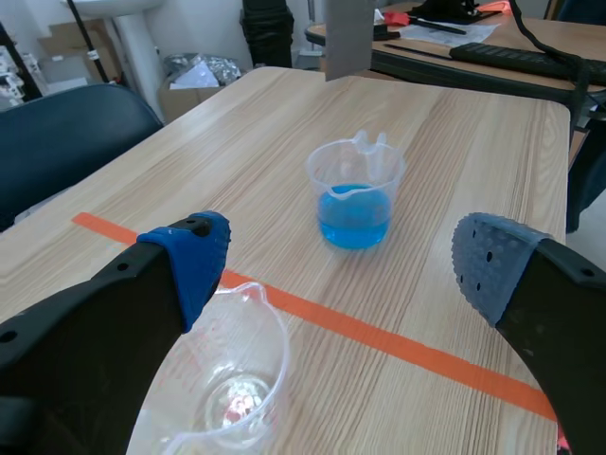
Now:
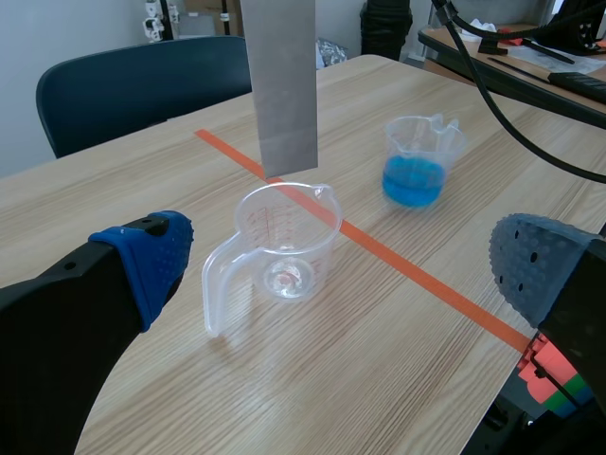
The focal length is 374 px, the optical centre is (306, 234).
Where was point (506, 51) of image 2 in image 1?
[398, 34]
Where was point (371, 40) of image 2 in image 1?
[259, 45]
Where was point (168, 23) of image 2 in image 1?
[27, 75]
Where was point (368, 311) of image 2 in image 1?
[356, 426]
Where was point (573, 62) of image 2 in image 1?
[464, 32]
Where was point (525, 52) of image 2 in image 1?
[416, 31]
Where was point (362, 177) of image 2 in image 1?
[293, 225]
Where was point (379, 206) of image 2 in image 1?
[324, 259]
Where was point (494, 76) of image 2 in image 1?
[397, 63]
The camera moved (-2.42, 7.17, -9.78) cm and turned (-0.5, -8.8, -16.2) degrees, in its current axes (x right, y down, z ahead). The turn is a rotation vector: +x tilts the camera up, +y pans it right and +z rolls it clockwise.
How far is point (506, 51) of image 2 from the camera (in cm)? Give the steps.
Same point in image 1: (398, 34)
Lens distortion: small
Corrected for the turn = (398, 34) rotated by (0.5, 8.8, 16.2) degrees = (519, 61)
Disparity in x = 519 - 506 = 13 px
Pixels from centre = 519 - 306 = 213 px
Depth = (focal length × move right - pixels from centre × move ahead) / disparity = (374 × (-2.42) - 213 × (-9.78)) / 13 = (-905.08 - (-2083.14)) / 13 = 1178.06 / 13 = 90.6 cm
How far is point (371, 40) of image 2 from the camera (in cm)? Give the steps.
Same point in image 1: (259, 45)
Lens distortion: small
Corrected for the turn = (259, 45) rotated by (0.5, 8.8, 16.2) degrees = (371, 43)
Disparity in y = 43 - 40 = 3 px, too small to triangulate
Depth by eye ≈ 247.0 cm
